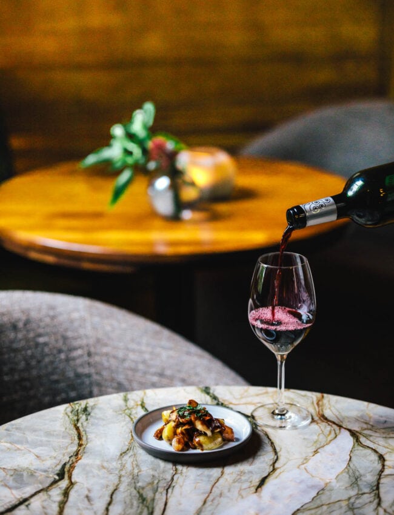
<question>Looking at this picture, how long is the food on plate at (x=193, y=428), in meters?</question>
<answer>About 0.086 m</answer>
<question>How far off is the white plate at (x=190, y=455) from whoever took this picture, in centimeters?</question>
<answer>About 119.2 cm</answer>
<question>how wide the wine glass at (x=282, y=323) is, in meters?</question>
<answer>About 0.078 m</answer>
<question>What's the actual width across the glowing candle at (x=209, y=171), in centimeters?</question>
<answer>About 9.4 cm</answer>
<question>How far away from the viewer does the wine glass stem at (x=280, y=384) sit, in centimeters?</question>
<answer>About 131.1 cm</answer>
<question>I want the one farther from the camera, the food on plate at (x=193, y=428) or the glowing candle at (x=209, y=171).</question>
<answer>The glowing candle</answer>
